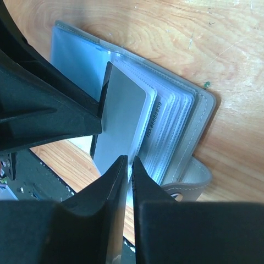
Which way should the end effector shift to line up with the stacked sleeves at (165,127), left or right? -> right
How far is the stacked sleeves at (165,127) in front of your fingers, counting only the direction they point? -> 8 mm
